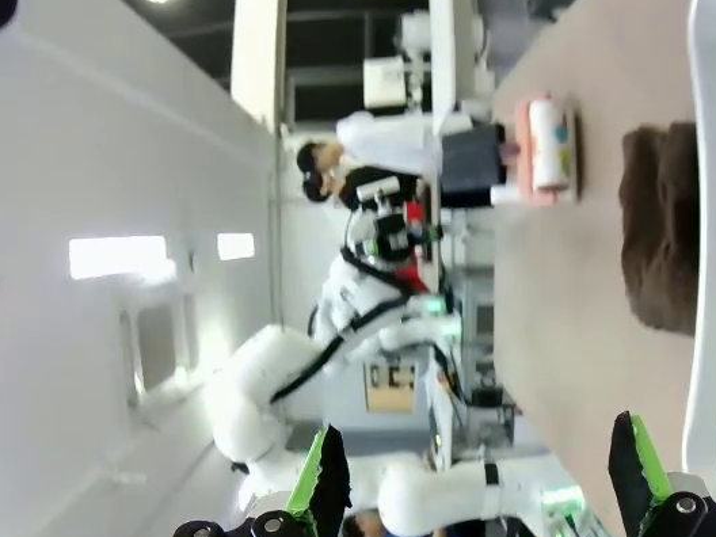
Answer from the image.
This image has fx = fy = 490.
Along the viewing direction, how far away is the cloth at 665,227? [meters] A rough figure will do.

0.32 m

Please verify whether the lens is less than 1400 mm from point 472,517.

yes

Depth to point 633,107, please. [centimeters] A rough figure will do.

39 cm

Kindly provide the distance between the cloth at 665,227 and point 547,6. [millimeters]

1990 mm

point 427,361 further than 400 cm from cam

no

